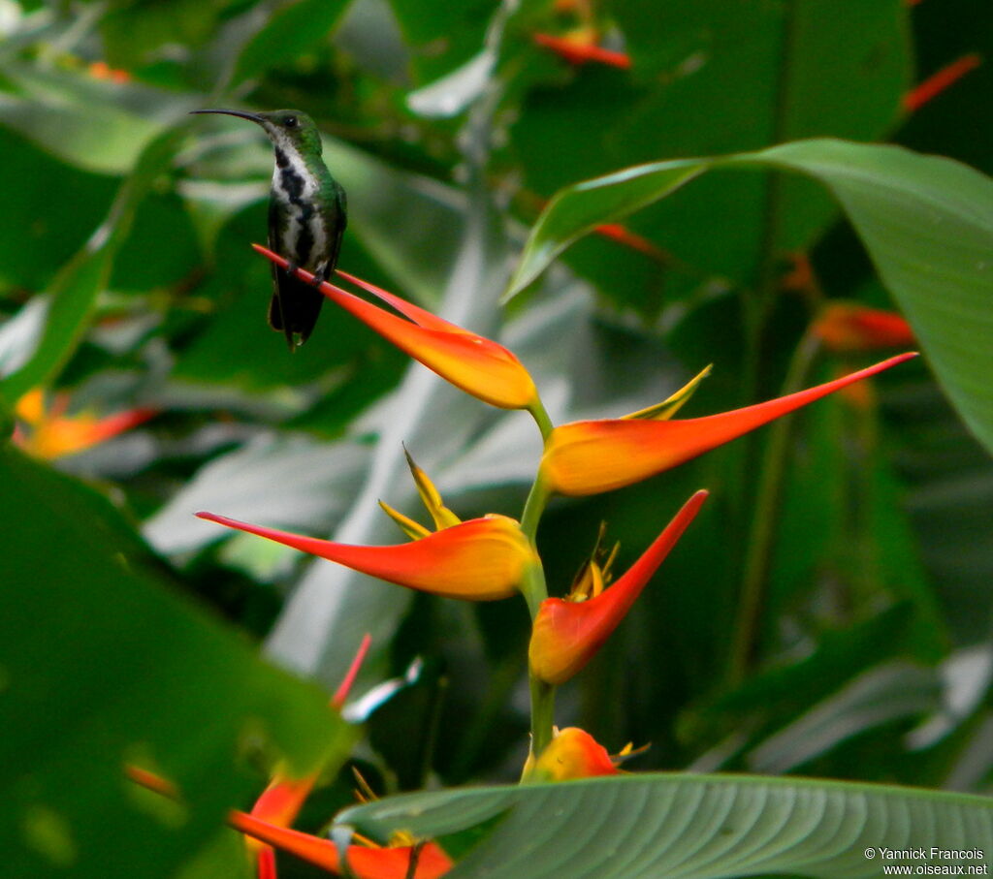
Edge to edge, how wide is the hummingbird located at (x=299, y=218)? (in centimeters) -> approximately 2.8 centimeters
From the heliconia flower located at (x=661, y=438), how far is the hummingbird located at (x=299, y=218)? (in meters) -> approximately 0.153 meters
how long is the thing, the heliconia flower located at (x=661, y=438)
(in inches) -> approximately 5.2 inches
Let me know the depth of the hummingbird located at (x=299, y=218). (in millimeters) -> approximately 609 millimeters
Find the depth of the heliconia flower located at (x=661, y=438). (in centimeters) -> approximately 57.3 centimeters
